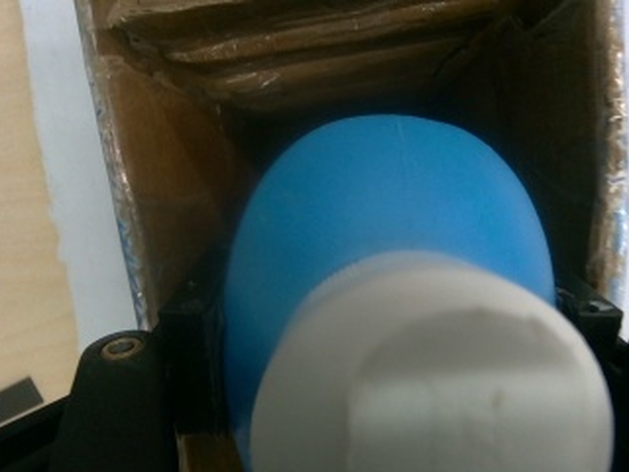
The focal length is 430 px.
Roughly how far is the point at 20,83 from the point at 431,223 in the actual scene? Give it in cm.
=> Around 30.3 cm, point to point.
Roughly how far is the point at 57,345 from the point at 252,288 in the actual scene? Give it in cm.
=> Around 27.6 cm, point to point.
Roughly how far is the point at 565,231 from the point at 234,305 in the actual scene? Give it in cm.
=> Around 6.3 cm, point to point.
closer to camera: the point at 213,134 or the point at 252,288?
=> The point at 252,288 is nearer.
